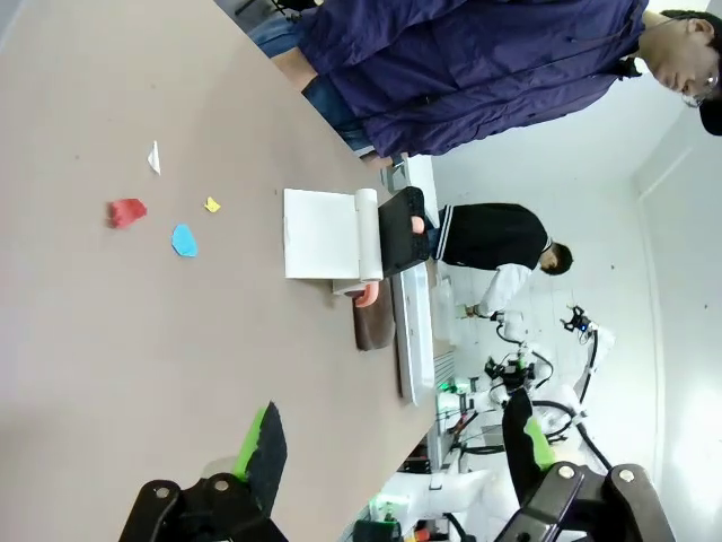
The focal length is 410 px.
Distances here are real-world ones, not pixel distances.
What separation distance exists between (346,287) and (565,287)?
3808 millimetres

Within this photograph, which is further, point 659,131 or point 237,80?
point 659,131

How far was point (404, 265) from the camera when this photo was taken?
0.437 meters

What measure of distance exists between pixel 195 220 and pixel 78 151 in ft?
0.387

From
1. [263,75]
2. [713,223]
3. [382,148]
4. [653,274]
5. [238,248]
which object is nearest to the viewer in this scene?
[238,248]

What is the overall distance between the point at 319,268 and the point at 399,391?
1.507 feet

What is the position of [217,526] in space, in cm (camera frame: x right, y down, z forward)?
(-3.1, 5.4, 7.3)

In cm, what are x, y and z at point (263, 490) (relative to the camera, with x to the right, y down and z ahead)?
(-2.6, 5.7, 9.8)

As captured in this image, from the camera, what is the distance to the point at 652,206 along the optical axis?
3193 millimetres

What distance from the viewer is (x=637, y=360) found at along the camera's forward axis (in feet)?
10.892

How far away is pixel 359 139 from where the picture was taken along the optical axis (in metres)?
0.786

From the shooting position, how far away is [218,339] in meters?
0.316

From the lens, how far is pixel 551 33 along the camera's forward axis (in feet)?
1.806

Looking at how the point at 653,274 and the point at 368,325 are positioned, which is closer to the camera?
the point at 368,325

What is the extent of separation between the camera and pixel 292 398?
41.5 centimetres

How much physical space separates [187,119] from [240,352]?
204 millimetres

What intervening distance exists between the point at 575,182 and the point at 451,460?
122.11 inches

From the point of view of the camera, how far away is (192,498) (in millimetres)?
83

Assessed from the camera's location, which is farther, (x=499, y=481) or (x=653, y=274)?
(x=653, y=274)

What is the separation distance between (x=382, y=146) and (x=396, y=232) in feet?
1.329

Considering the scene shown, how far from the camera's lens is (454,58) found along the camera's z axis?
61.3 cm

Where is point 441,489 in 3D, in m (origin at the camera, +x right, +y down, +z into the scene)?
(0.211, 0.554, 0.959)

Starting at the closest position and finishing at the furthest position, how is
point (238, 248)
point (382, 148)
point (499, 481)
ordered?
point (238, 248), point (382, 148), point (499, 481)
